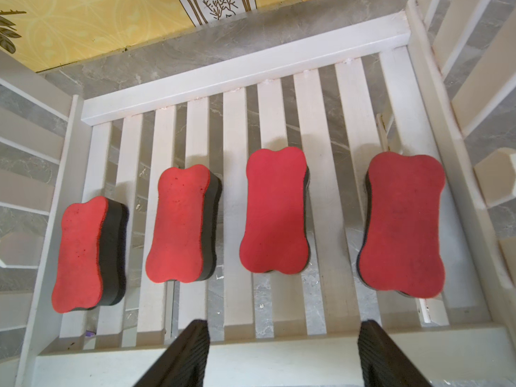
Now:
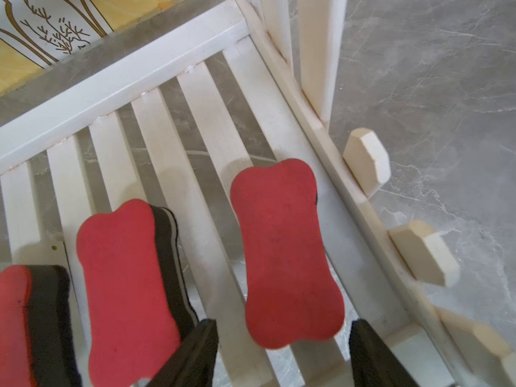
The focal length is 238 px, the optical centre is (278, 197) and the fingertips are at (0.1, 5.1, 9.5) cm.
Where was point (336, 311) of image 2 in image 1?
[435, 281]
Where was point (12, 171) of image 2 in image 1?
[196, 100]
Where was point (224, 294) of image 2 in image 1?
[335, 240]
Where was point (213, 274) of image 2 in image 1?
[329, 223]
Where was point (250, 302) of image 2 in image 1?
[365, 250]
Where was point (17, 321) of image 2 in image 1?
[197, 201]
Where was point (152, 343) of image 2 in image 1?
[287, 250]
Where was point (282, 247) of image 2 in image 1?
[402, 220]
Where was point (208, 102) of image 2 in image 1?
[356, 91]
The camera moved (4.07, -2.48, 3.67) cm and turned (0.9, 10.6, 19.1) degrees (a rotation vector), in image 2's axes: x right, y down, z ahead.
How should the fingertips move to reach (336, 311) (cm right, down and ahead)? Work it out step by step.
In image 1: (435, 281)
Lens distortion: small
With the camera's turn undone = (435, 281) rotated by (-0.9, -10.6, -19.1) degrees = (396, 233)
Shift in y = 233 - 311 = -78 px
Pixels from centre = 233 - 197 = 36 px
Depth = (focal length * move down - pixels from centre * move ahead) / shift = (238 * (-2.48) - 36 * 3.67) / (-78) = (-590.24 - 132.12) / (-78) = -722.36 / (-78) = 9.3 cm
Right of the camera: about 2.2 cm
Down from the camera: about 4.1 cm
Offset = (right, down, depth) - fingertips = (2.2, 4.1, 9.3) - (0.1, 5.1, 9.5) = (2.1, -1.0, -0.2) cm
Would the fingertips close on that exact spot? maybe
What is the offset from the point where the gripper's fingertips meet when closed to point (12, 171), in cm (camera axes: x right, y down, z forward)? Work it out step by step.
In image 1: (196, 100)
Lens distortion: small
With the camera's turn undone = (196, 100) rotated by (-0.9, -10.6, -19.1) degrees = (114, 138)
Shift in x = 114 - 12 = 102 px
Pixels from centre = 114 - 278 = -164 px
Depth = (focal length * move right - pixels from centre * move ahead) / shift = (238 * 4.07 - (-164) * 3.67) / 102 = (968.66 - (-601.88)) / 102 = 1570.54 / 102 = 15.4 cm
Right of the camera = (x - centre x) * depth / focal length = (12 - 278) * 15.4 / 238 = -17.2 cm
Down from the camera = (y - centre y) * depth / focal length = (171 - 197) * 15.4 / 238 = -1.7 cm
Offset = (right, down, depth) - fingertips = (-17.2, -1.7, 15.4) - (0.1, 5.1, 9.5) = (-17.3, -6.8, 5.9) cm
Would the fingertips close on that exact spot? no
